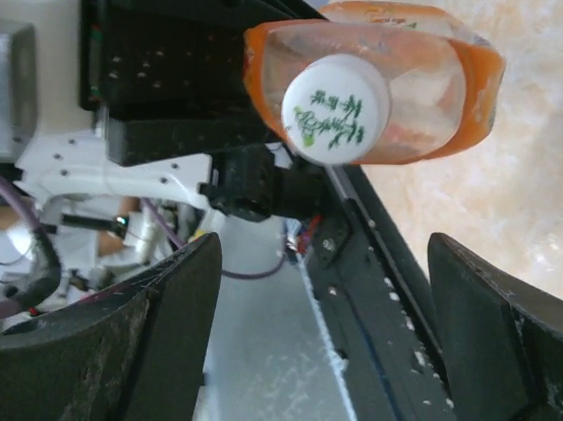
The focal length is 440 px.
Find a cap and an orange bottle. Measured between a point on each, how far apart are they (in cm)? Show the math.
Cap: pixel (335, 111), depth ~ 12.2 cm
Orange bottle: pixel (371, 82), depth ~ 12.1 cm
Offset across the image ~ 1.2 cm
Depth offset = 12.2 - 12.1 = 0.1 cm
Distance = sqrt(offset across the image**2 + depth offset**2) = sqrt(1.2**2 + 0.1**2) = 1.2 cm
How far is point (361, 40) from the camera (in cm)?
16.1
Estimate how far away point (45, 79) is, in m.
0.168
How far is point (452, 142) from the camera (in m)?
0.175
